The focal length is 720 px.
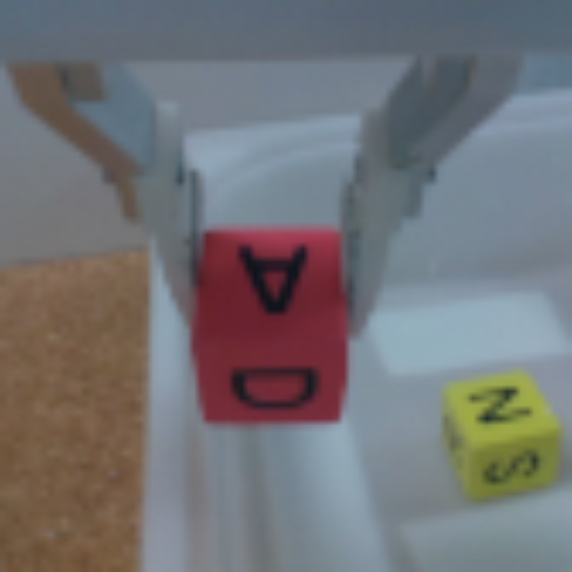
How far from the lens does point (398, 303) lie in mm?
384

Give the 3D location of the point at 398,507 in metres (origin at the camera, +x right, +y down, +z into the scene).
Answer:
(0.042, 0.088, 0.287)

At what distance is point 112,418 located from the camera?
13.19 inches

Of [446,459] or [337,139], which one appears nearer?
[446,459]

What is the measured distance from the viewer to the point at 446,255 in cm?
39.3

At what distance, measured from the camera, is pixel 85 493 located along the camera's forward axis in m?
0.303

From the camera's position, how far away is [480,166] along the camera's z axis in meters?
0.370

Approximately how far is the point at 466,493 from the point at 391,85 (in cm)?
25.3

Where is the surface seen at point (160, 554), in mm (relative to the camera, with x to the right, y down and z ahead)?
(-32, 65, 174)

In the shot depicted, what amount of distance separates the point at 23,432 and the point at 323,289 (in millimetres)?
210

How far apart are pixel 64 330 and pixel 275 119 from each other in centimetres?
17.4

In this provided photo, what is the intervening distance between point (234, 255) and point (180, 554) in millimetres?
75

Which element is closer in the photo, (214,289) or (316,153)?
(214,289)

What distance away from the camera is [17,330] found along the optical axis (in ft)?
1.275

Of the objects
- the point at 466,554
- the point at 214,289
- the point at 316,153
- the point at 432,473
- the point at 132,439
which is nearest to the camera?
the point at 214,289

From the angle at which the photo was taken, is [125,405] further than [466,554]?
Yes

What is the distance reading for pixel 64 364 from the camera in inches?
14.39

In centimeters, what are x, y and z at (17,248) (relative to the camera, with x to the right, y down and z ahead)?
(-16.7, -2.3, 43.6)

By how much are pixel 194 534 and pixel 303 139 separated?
0.218 meters

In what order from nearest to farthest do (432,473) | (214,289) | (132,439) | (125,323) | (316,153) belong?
(214,289), (432,473), (132,439), (316,153), (125,323)

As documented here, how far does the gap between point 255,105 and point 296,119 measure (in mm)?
27

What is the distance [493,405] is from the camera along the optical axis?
286mm

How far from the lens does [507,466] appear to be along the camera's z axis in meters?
0.281
